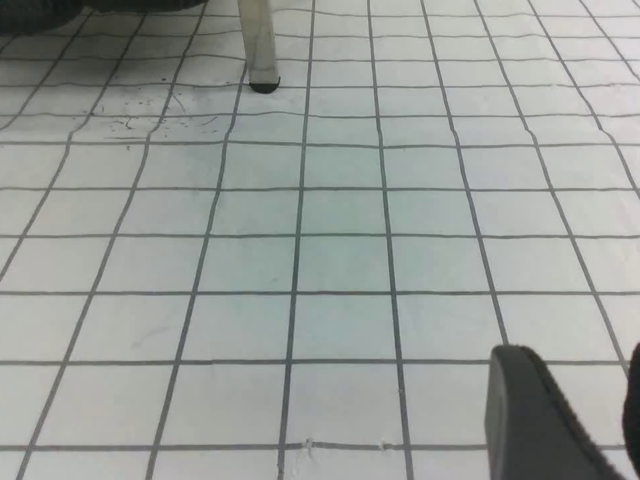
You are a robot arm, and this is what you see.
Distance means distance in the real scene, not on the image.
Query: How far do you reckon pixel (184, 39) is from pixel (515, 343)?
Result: 360 millimeters
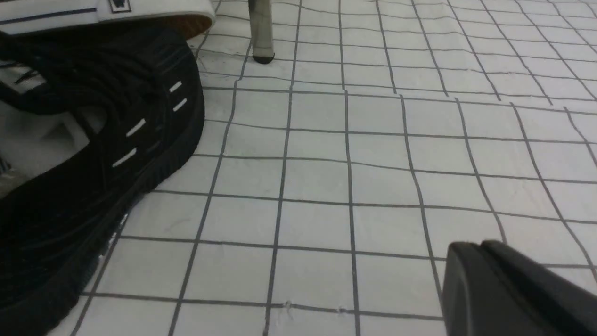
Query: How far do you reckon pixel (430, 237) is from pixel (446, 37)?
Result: 292 millimeters
